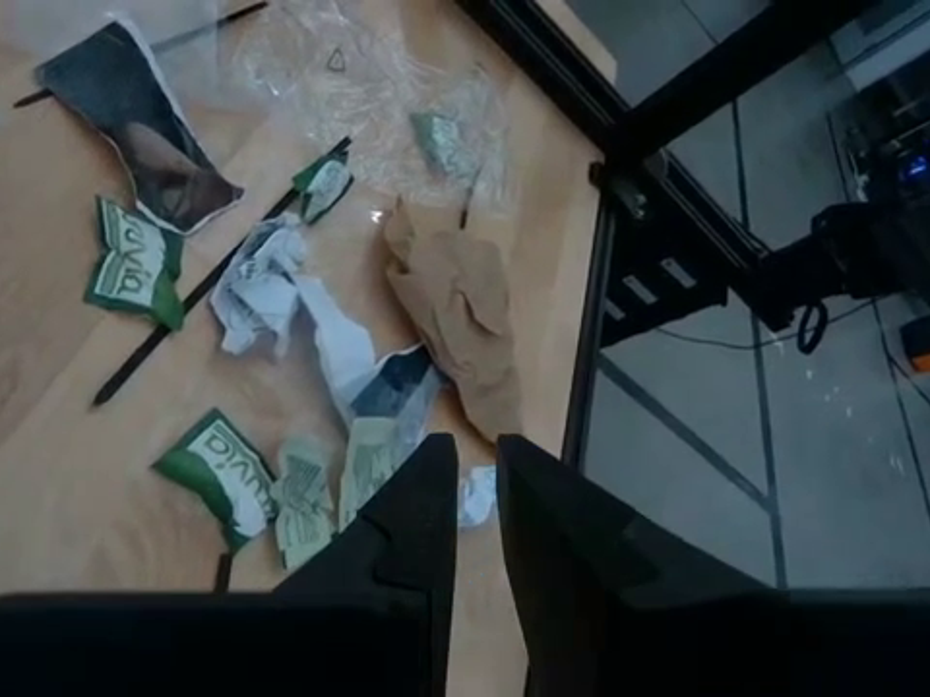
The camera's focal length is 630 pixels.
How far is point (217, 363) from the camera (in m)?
0.26
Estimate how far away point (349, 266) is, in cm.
32.9
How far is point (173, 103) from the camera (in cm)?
28.4
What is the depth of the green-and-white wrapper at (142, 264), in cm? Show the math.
True size ≈ 3.0 cm
Edge pixels: (100, 259), (178, 269)
Size in pixels = √((178 − 100)² + (269 − 259)²) = 79 px
Depth = focal length × true size / size in pixels = 630 × 3.0 / 79 = 23.9 cm
